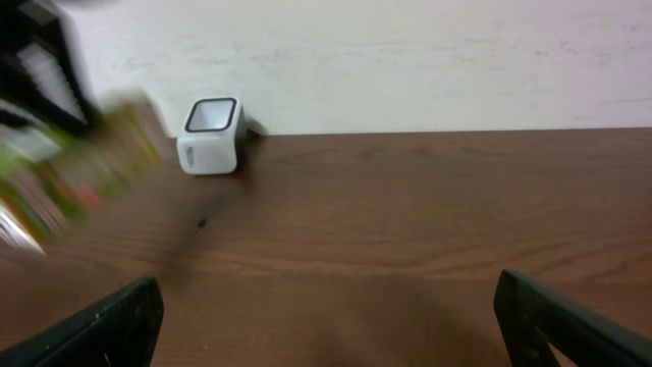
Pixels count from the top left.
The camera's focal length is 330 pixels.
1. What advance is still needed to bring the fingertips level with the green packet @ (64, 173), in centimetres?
13.0 cm more.
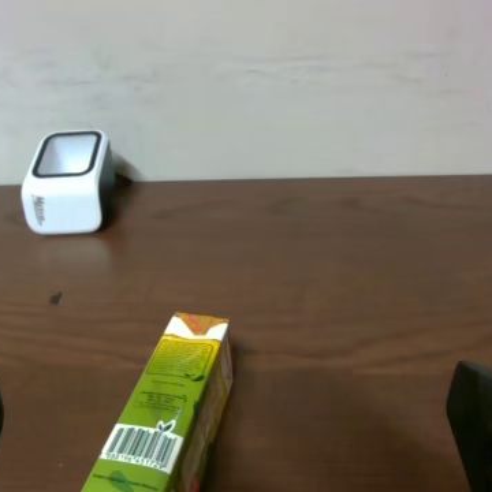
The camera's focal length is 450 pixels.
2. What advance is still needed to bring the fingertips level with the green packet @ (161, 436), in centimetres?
8.0 cm more.
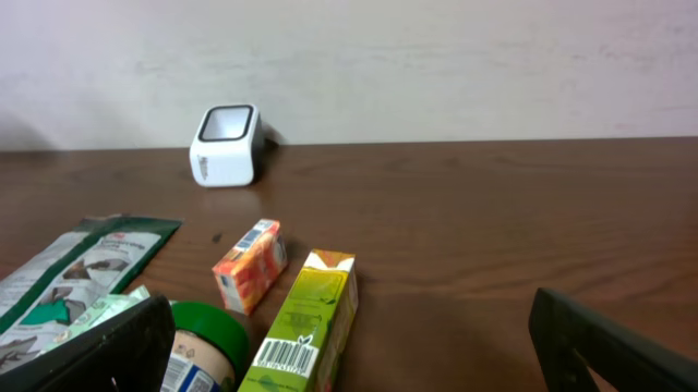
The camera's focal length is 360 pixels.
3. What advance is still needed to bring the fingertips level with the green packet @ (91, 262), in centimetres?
22.1 cm more.
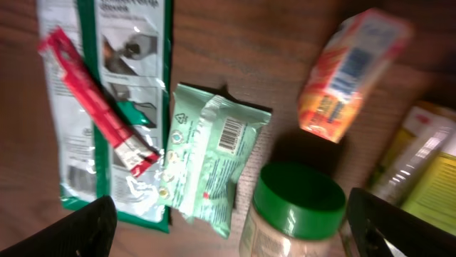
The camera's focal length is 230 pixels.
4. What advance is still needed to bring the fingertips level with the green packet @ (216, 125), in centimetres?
10.2 cm more.
